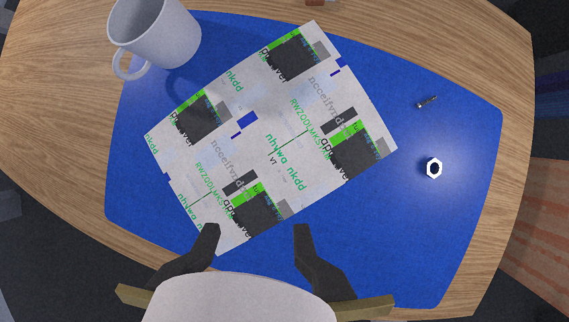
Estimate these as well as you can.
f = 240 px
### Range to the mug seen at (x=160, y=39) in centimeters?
Somewhere near 21.8 cm.

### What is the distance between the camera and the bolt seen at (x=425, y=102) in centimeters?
Its depth is about 27.8 cm.

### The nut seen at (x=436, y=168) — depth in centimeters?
I'd estimate 28.6 cm.

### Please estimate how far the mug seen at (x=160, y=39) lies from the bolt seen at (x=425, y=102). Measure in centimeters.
Around 34.2 cm.

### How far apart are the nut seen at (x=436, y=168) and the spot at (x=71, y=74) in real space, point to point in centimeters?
Somewhere around 66.3 cm.

